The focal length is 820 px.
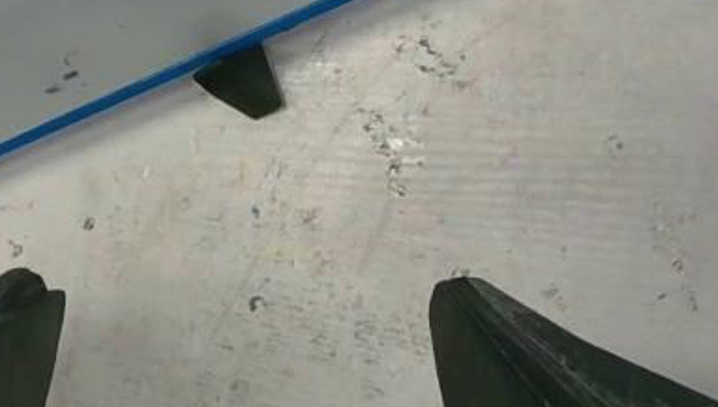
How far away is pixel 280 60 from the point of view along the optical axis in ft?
0.93

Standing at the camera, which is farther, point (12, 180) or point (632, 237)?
point (12, 180)

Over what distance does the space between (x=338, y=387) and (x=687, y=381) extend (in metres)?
0.10

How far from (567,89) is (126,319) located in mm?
172

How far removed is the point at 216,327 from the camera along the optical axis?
0.28 metres

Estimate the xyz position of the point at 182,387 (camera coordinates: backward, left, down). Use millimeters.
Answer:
(-284, 63, 65)

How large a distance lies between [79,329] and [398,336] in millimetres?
124

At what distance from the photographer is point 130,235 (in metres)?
0.30

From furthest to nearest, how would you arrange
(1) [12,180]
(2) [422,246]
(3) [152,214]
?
1. (1) [12,180]
2. (3) [152,214]
3. (2) [422,246]

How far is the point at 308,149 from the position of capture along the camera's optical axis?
10.91 inches

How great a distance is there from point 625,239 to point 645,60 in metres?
0.05

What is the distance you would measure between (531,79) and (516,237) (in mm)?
48

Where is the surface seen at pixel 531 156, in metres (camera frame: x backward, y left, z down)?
(-0.253, -0.051, -0.014)

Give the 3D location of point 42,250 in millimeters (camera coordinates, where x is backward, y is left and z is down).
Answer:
(-309, 125, 19)

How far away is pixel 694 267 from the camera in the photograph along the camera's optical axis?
237 millimetres

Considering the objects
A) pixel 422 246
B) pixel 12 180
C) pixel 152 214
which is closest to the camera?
pixel 422 246

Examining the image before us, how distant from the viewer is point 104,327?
0.973ft

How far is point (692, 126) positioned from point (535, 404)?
6.48 inches

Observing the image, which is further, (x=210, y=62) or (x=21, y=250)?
(x=21, y=250)

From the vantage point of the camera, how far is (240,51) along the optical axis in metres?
0.28

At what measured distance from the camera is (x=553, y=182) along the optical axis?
25.1cm

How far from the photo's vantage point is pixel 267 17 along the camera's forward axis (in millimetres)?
261

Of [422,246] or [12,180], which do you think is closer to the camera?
[422,246]
